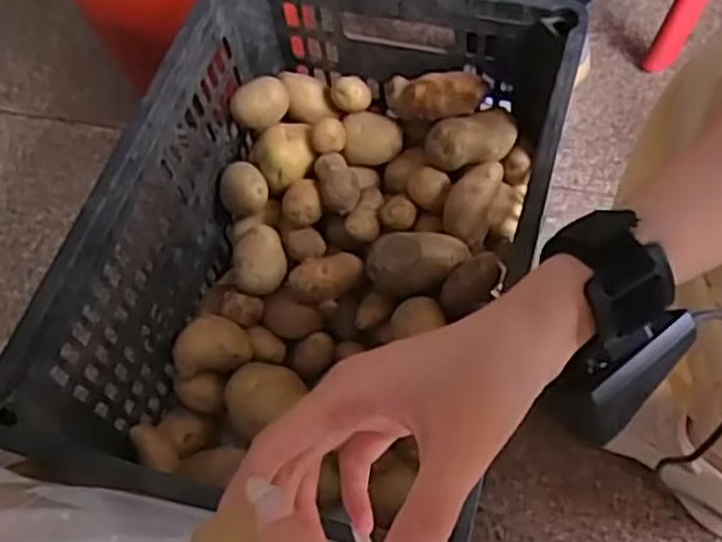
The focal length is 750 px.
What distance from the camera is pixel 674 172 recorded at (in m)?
0.283

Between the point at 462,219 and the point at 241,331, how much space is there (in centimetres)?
23.7

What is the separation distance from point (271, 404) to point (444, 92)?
1.095ft

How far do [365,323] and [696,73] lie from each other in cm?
43.3

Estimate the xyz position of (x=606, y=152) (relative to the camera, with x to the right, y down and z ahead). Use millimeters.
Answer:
(299, -143, 916)

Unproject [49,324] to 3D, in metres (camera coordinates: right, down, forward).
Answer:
(-0.228, 0.040, 0.557)

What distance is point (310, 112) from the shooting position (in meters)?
0.778

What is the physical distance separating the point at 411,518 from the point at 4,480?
285 millimetres

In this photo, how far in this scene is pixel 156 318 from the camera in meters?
0.689

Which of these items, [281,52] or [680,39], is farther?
[680,39]

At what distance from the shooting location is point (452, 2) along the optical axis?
67.5 centimetres

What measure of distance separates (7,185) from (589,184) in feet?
2.375

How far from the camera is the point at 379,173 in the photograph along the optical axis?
787 mm

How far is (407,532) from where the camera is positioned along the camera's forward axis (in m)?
0.239

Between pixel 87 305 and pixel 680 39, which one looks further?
pixel 680 39

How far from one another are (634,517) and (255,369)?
390 millimetres

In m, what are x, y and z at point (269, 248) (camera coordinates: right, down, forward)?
(-0.088, -0.021, 0.732)

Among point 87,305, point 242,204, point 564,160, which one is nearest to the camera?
point 87,305

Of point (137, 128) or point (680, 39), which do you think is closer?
point (137, 128)

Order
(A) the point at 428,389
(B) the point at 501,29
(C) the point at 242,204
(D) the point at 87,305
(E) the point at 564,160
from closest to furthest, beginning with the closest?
(A) the point at 428,389 → (D) the point at 87,305 → (B) the point at 501,29 → (C) the point at 242,204 → (E) the point at 564,160

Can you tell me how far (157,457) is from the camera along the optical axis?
0.682m

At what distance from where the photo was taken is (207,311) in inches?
29.50

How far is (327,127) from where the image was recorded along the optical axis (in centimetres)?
74.6
